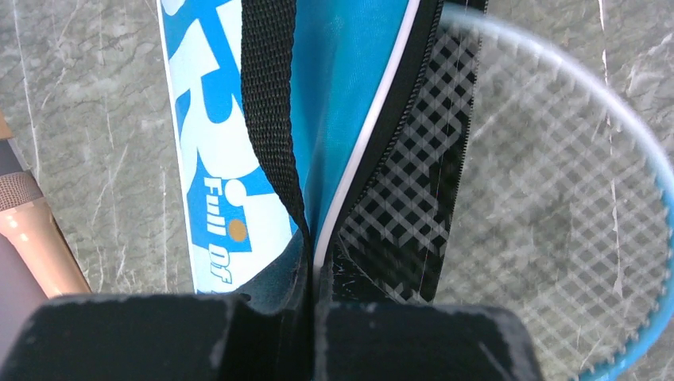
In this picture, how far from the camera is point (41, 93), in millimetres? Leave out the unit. 304
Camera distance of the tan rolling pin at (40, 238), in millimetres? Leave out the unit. 331
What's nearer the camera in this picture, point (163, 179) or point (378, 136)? point (378, 136)
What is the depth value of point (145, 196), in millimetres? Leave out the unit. 322
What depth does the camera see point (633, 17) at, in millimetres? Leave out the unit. 244
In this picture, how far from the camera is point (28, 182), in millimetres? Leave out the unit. 325
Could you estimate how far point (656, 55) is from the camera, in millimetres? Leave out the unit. 249
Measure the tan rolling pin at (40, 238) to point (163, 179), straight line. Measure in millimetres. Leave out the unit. 142
